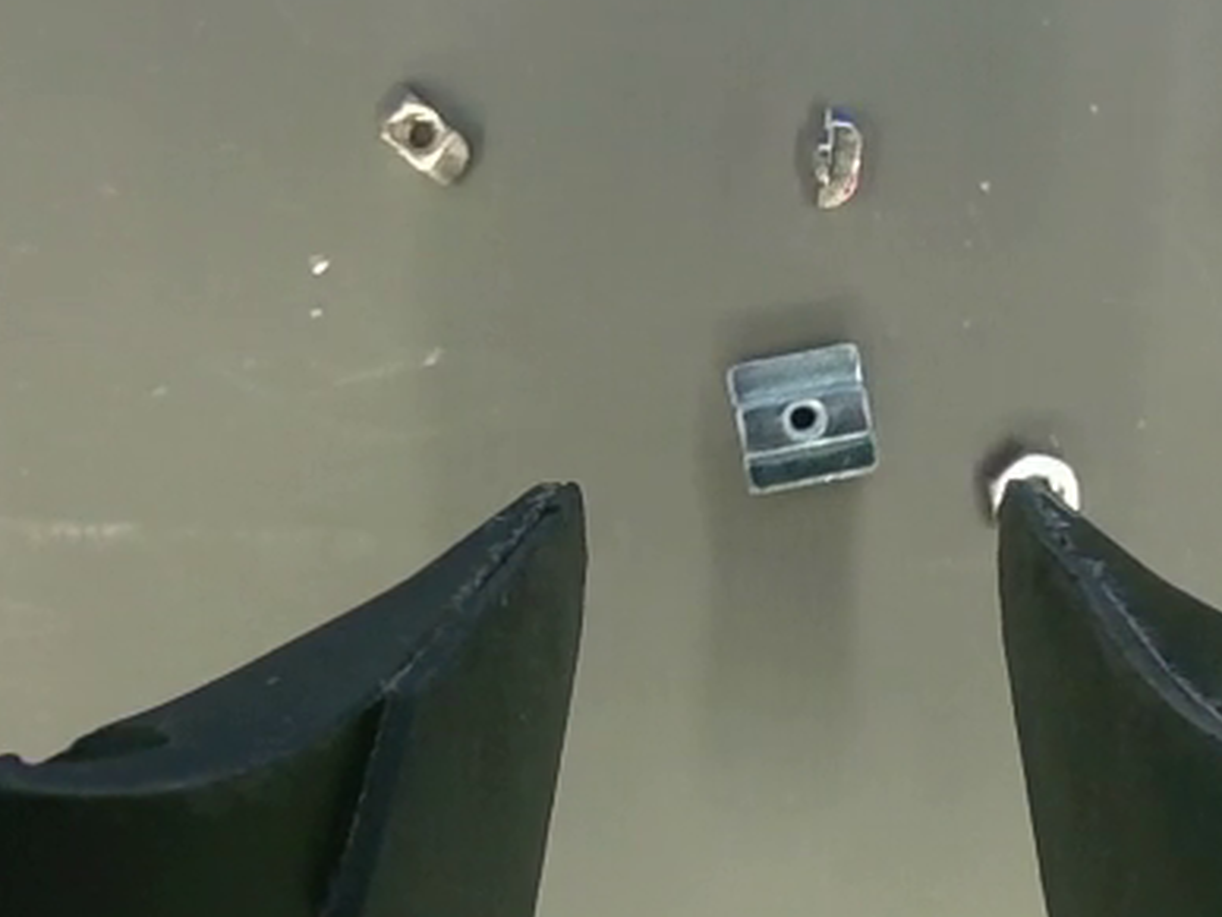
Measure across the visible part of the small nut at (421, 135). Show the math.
Real span ≈ 1.3 cm
Opposite edges: (391, 108), (461, 172)
Span in pixels = √((461 - 391)² + (172 - 108)²) = 95 px
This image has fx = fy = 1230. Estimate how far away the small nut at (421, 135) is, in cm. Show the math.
Depth = focal length · real span / span in pixels = 1230 · 1.3 / 95 = 16.8 cm
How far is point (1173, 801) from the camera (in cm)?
7.9
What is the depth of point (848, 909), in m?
0.195
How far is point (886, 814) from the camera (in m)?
0.195
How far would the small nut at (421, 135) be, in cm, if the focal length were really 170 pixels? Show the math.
Depth = focal length · real span / span in pixels = 170 · 1.3 / 95 = 2.3 cm
